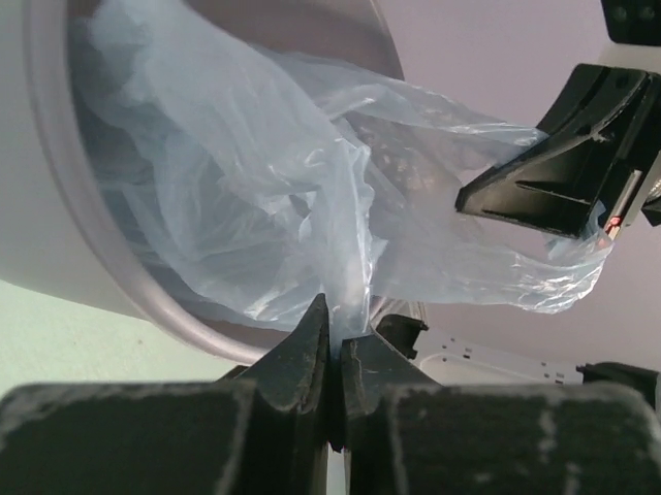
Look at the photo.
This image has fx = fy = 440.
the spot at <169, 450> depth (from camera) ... 1.2 in
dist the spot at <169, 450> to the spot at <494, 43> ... 30.5 in
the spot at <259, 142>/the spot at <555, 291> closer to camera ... the spot at <259, 142>
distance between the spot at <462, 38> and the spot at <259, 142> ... 26.0 in
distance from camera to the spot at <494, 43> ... 26.8 in
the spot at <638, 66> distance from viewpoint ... 10.4 in
